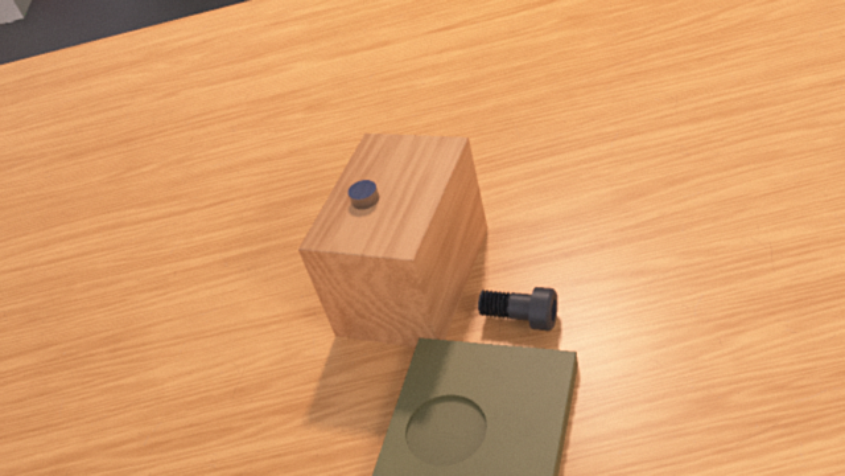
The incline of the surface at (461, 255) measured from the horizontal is 90 degrees.
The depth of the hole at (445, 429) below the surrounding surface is 3 mm.
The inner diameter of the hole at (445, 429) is 43 mm.
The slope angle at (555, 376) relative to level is 0 degrees.
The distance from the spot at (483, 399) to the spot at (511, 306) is 62 mm.
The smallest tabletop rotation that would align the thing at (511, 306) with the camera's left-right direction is 18 degrees.
